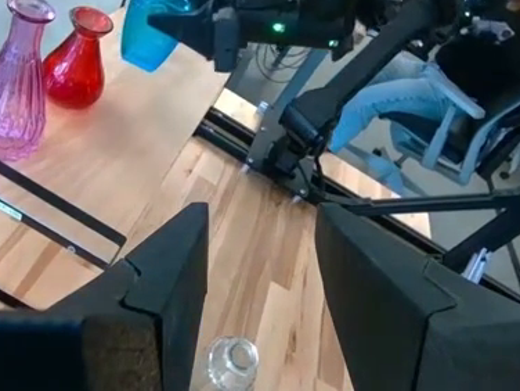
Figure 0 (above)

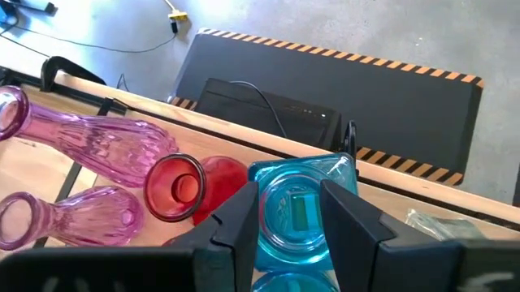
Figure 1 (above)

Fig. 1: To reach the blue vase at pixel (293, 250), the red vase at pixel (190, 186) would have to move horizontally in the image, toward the right.
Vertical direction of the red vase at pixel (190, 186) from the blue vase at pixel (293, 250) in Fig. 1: up
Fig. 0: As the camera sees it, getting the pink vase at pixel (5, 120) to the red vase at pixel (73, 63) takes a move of 3.3 cm right, 6.3 cm up and 7.7 cm forward.
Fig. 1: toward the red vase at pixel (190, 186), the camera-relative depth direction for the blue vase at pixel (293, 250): farther
